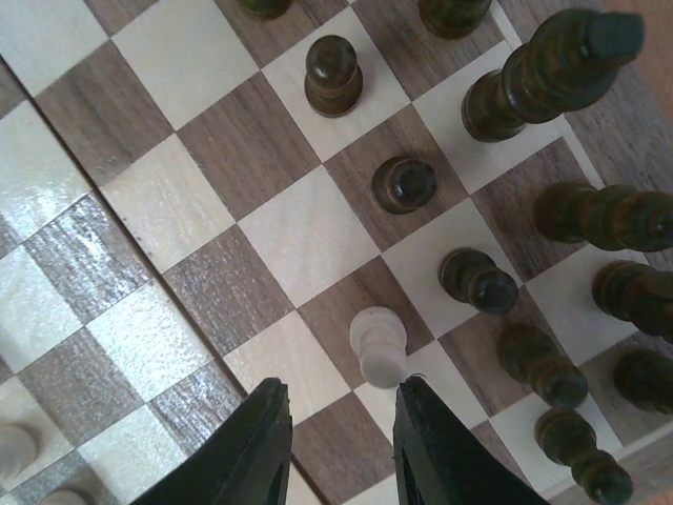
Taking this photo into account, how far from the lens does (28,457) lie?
131 millimetres

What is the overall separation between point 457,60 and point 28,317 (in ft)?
0.48

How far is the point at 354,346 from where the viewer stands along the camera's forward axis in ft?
0.39

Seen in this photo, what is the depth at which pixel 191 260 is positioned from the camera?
0.396ft

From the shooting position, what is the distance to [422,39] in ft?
0.36

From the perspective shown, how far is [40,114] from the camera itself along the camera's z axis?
0.12m

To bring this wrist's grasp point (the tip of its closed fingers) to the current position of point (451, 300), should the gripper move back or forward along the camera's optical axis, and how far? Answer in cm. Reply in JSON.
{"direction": "forward", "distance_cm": 2.5}

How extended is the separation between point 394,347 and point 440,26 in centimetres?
8.2

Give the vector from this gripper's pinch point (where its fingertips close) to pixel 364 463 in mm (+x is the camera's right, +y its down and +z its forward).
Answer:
(8, 33, 33)

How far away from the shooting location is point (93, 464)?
0.13 metres

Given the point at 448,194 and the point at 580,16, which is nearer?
the point at 580,16

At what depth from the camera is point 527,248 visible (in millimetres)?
118

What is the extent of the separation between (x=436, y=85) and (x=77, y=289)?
12.1cm

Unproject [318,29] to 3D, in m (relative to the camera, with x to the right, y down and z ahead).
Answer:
(-0.005, -0.060, 0.110)

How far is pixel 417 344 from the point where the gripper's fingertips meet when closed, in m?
0.04

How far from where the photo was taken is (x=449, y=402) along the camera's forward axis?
0.12m

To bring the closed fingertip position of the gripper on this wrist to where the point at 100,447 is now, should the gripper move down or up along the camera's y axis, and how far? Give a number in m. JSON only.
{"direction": "down", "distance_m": 0.030}

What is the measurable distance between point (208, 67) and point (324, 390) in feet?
0.32

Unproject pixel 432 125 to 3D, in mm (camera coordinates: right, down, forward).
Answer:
(26, -35, 113)

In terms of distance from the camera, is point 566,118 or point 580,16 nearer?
point 580,16

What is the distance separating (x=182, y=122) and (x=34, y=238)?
0.189ft

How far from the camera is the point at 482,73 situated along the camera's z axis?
11.1 centimetres

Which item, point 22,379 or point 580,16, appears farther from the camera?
point 22,379

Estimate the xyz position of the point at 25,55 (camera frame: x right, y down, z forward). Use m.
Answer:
(-0.087, -0.055, 0.114)

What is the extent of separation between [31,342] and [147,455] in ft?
0.17
